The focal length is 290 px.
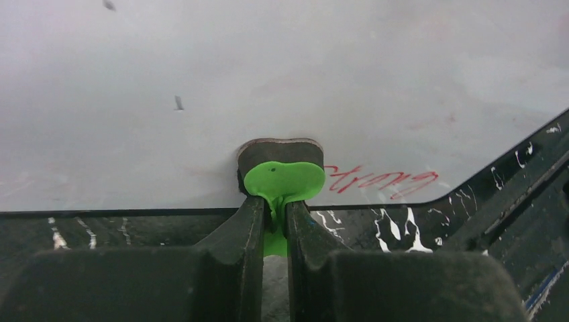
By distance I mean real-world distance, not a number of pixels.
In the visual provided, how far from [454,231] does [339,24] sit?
0.21 metres

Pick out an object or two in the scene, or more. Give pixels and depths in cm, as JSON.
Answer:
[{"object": "eraser", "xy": [282, 180], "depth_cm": 12.3}]

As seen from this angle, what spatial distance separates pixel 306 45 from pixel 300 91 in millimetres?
18

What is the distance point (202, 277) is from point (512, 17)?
121 mm

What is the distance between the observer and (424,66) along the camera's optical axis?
10.4 centimetres

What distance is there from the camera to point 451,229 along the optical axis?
231 millimetres

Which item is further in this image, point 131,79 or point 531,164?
point 531,164

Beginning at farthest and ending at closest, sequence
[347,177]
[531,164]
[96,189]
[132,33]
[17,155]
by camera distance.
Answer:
[531,164]
[347,177]
[96,189]
[17,155]
[132,33]

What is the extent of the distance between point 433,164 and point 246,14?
0.447 ft

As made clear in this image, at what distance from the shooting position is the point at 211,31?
0.09 metres

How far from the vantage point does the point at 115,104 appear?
0.10 metres

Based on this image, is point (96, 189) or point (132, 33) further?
point (96, 189)

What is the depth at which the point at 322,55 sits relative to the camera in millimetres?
95

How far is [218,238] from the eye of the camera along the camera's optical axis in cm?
8.5

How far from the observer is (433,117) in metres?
0.13

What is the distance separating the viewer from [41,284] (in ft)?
0.10

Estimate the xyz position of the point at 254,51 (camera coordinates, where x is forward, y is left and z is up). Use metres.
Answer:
(0.092, 0.008, 0.036)

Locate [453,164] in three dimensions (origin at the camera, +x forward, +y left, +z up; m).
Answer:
(0.171, -0.104, 0.000)
